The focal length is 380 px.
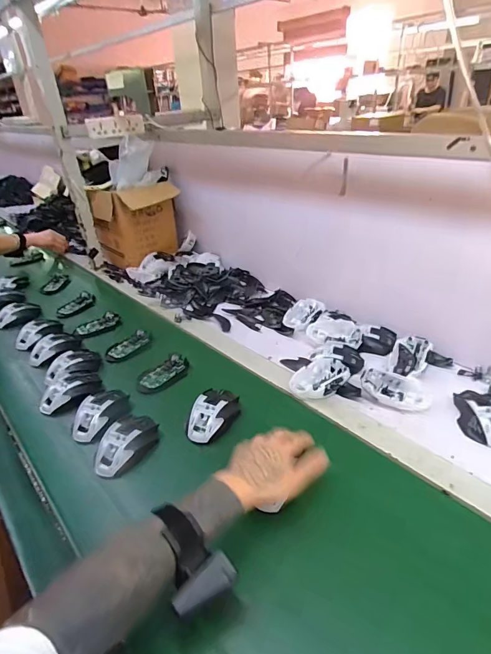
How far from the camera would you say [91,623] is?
32.2 centimetres

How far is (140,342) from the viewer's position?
898 millimetres

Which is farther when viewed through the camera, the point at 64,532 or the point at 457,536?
the point at 457,536

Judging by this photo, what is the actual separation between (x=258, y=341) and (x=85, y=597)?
2.039ft

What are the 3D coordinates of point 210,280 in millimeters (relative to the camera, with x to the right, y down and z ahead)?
(-102, -135, 1117)

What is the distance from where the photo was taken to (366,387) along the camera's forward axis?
681 mm

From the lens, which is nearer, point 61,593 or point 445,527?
point 61,593

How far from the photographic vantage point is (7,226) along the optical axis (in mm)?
2005

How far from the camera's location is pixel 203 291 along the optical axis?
1.080 meters

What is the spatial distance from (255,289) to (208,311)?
0.162 m

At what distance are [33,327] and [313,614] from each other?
84.7cm

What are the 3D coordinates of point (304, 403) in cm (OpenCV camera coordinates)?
(10.7, 13.9, 69.9)

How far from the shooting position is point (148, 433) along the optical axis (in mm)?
640

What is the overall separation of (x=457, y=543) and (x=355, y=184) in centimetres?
66.1

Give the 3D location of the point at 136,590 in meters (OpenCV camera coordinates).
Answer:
(-0.101, 0.245, 0.358)

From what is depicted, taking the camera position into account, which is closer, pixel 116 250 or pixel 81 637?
pixel 81 637

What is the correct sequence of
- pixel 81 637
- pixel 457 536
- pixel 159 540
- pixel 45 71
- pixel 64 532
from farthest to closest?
1. pixel 45 71
2. pixel 457 536
3. pixel 64 532
4. pixel 159 540
5. pixel 81 637

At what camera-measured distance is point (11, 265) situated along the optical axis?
1.435 meters

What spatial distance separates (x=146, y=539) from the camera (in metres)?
0.378

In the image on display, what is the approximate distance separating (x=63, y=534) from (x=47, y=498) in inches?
3.12

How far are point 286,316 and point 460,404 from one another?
413 millimetres

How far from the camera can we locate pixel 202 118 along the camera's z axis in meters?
1.359

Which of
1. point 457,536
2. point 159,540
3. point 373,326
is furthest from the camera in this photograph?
point 373,326
